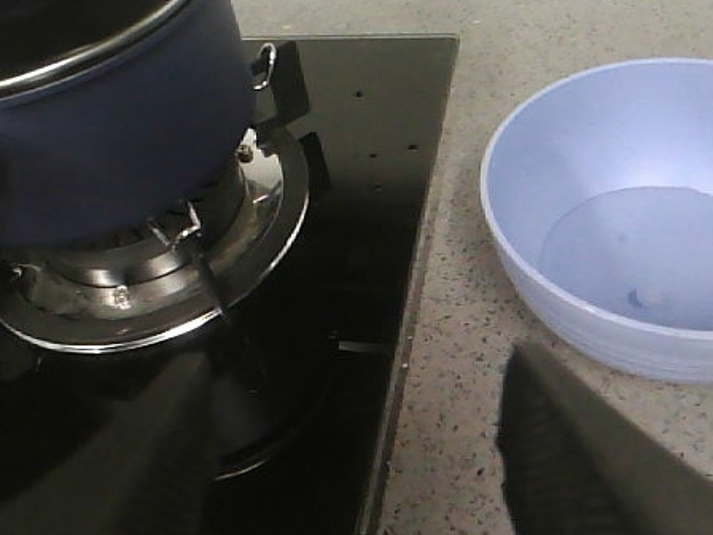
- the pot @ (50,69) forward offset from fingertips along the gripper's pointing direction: 17.2 centimetres
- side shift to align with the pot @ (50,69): Left 10.6 centimetres
